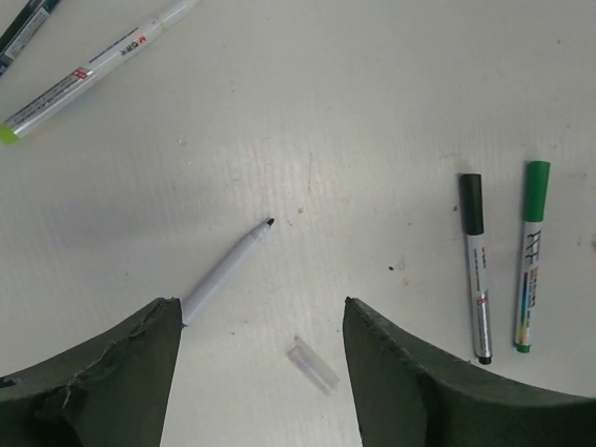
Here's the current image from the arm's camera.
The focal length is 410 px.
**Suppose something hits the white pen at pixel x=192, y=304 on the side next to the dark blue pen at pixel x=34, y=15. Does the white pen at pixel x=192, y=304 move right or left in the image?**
right

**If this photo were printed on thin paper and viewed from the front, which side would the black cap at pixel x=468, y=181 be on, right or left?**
right

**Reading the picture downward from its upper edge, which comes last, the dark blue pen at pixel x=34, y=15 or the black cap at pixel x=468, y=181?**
the black cap

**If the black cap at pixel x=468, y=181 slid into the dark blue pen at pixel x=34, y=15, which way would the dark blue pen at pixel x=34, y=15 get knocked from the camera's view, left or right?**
left

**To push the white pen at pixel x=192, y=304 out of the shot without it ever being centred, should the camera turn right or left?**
right

